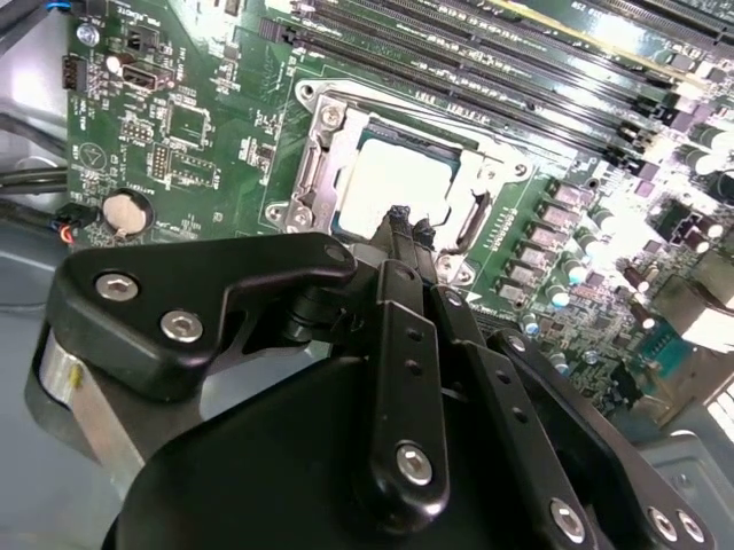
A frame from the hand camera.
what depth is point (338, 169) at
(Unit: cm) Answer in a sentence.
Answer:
Point (338, 169) is at a depth of 19 centimetres.
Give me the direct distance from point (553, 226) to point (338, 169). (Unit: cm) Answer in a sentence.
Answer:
Going straight from point (553, 226) to point (338, 169) covers 10 centimetres.
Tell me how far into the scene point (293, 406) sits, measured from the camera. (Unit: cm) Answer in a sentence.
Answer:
Along the camera's viewing axis, point (293, 406) is 7 centimetres out.
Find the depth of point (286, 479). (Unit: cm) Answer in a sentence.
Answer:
The z-distance from the camera to point (286, 479) is 6 centimetres.
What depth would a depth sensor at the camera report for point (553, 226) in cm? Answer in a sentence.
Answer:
The z-distance from the camera to point (553, 226) is 20 centimetres.
